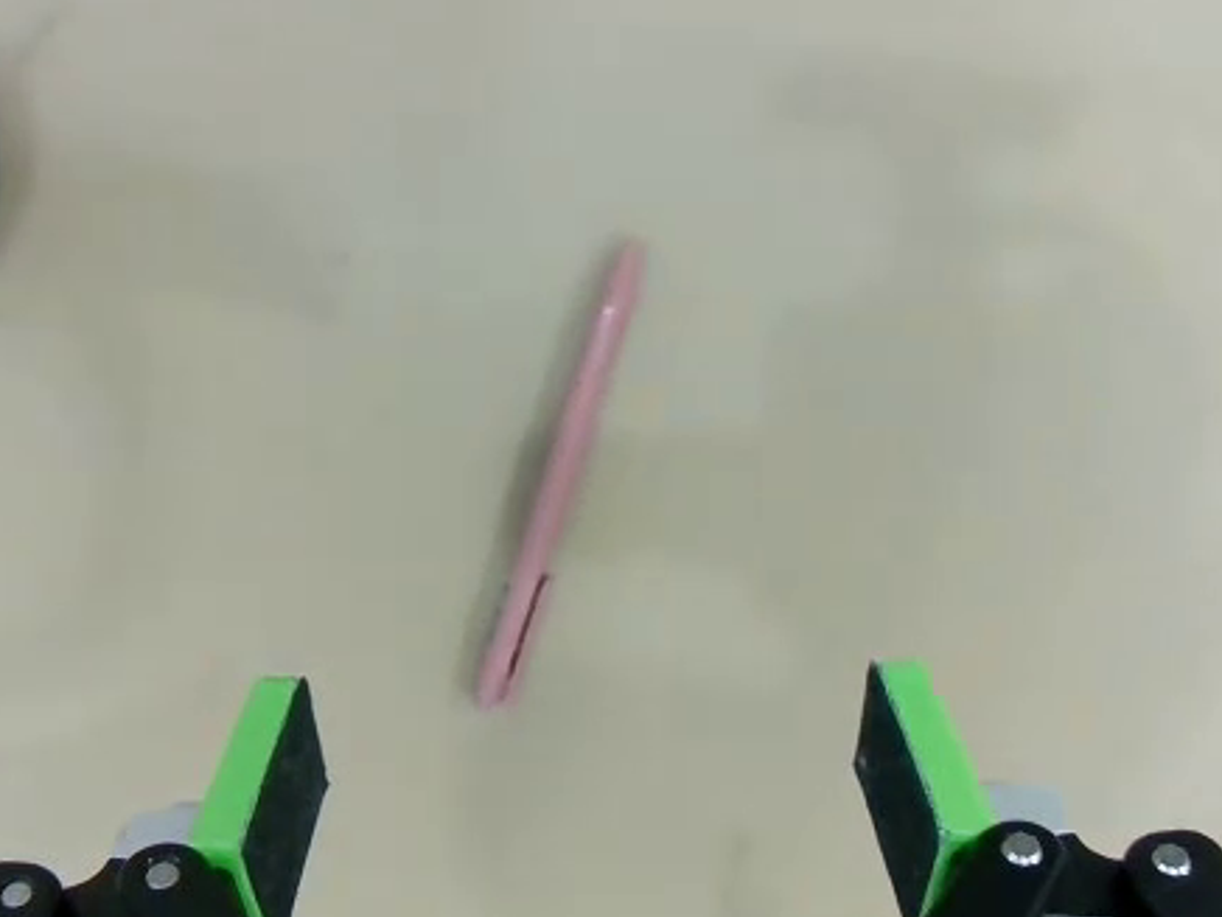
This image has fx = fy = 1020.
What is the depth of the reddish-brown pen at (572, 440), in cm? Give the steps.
Actual size ≈ 13.9 cm
Edges: (489, 706), (633, 245)
Size in the image = √((633 − 489)² + (706 − 245)²) = 483 px
Depth = focal length × actual size ÷ size in the image = 1020 × 13.9 ÷ 483 = 29.4 cm
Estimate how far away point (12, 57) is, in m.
0.26
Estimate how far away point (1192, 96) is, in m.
0.24
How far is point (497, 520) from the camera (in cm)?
28.4
